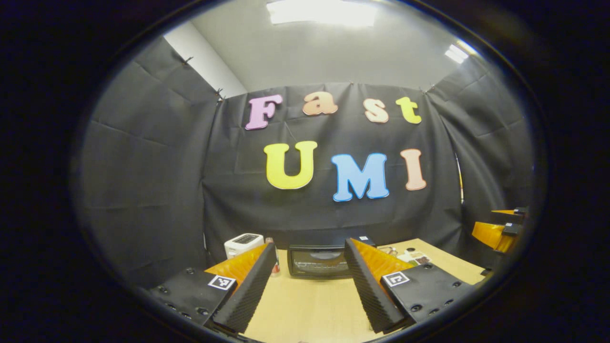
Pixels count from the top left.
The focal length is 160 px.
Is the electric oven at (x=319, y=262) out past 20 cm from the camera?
yes
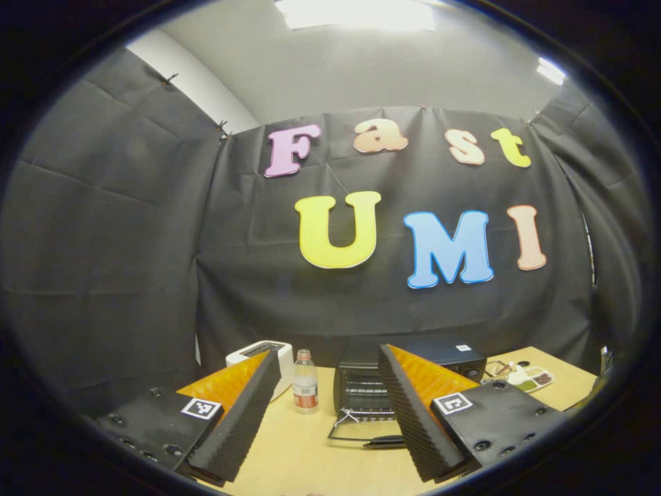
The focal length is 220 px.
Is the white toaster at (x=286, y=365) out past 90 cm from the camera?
no
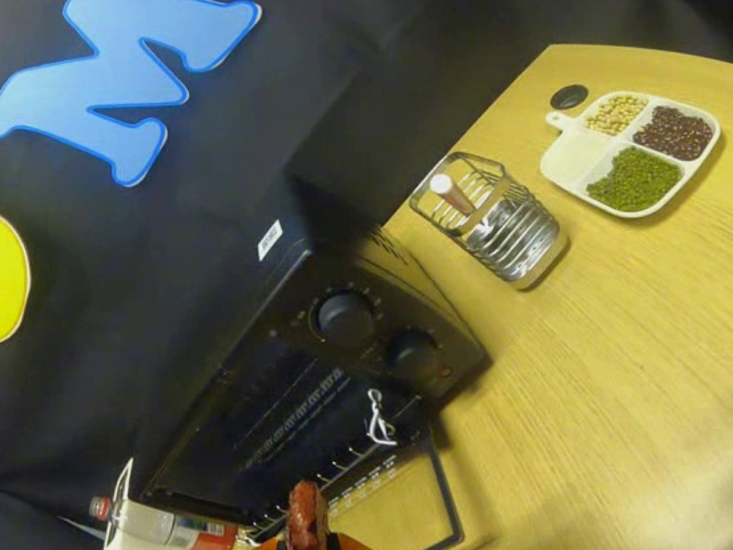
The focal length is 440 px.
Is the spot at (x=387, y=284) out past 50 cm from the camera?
no
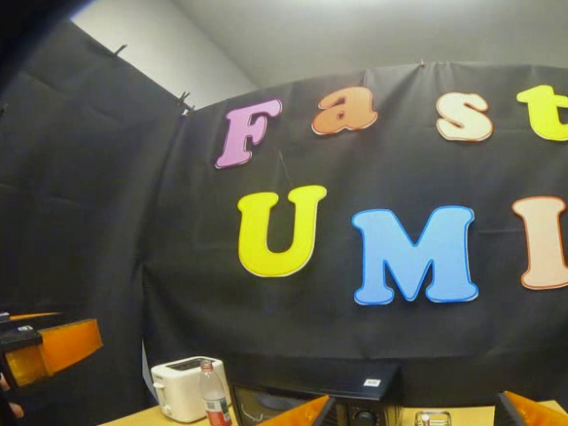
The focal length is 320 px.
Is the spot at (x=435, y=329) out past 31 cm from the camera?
yes
